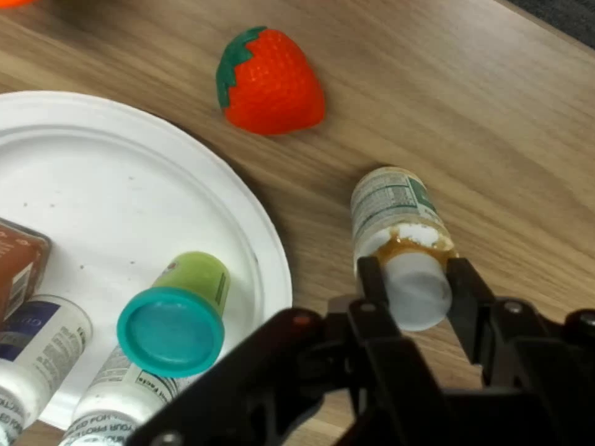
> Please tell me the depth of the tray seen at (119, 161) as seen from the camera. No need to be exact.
0.25 m
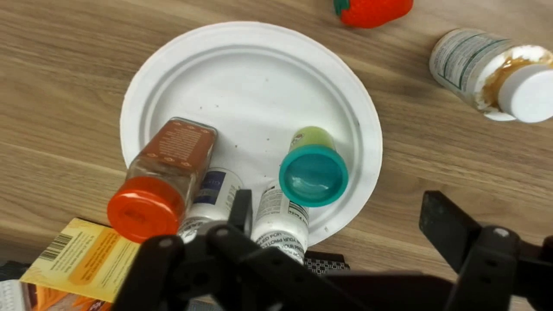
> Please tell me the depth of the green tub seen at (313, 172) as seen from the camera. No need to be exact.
0.23 m
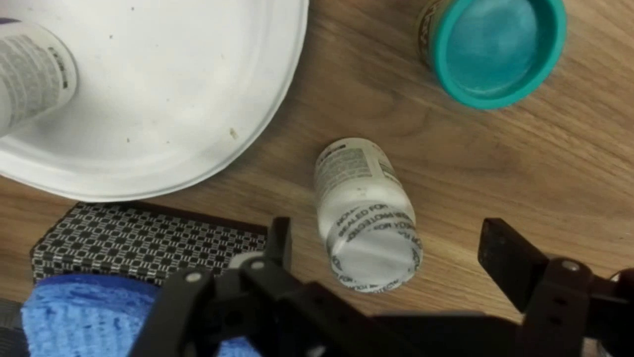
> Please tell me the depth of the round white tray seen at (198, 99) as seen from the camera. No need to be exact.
0.20 m
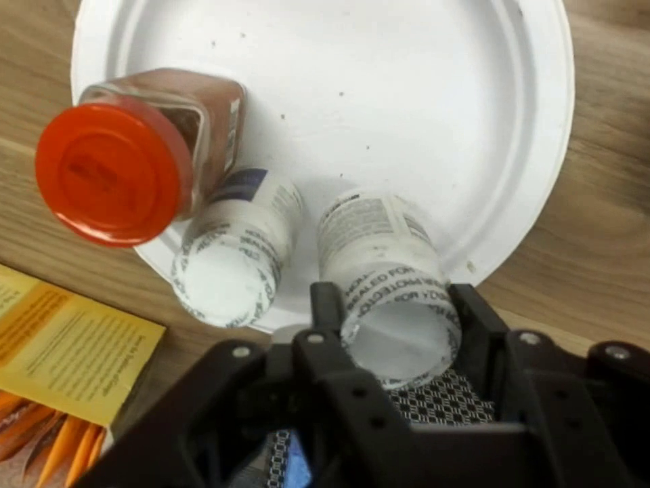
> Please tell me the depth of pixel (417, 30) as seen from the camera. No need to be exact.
0.22 m
